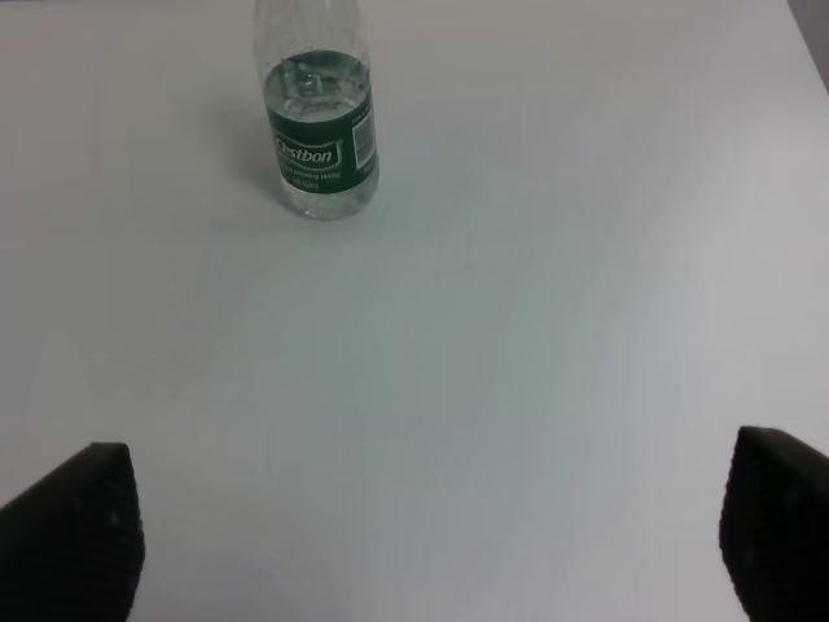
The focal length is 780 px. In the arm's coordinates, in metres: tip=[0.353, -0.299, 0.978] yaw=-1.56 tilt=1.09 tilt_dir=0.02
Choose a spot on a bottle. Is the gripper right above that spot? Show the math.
Bottle: at (317, 144)
Where the gripper would land: below the image
Offset right in the image ≈ -0.057 m
Offset up in the image ≈ 0.288 m
Image right, in the arm's axes = (cos(yaw), sin(yaw)) = (cos(-1.56), sin(-1.56)) = (0.011, -1.000)
Image up, in the arm's axes = (-sin(yaw), cos(yaw)) = (1.000, 0.011)
Move = offset right × image right + offset up × image up = -0.057 × (0.011, -1.000) + 0.288 × (1.000, 0.011) = (0.287, 0.060) m
Target = tip + move = (0.353, -0.299) + (0.287, 0.060) = (0.640, -0.239) m
Length of the move = √(0.287² + 0.060²) = 0.293 m
Lined up (within 0.02 m)? 0.293 ≥ 0.02, so no
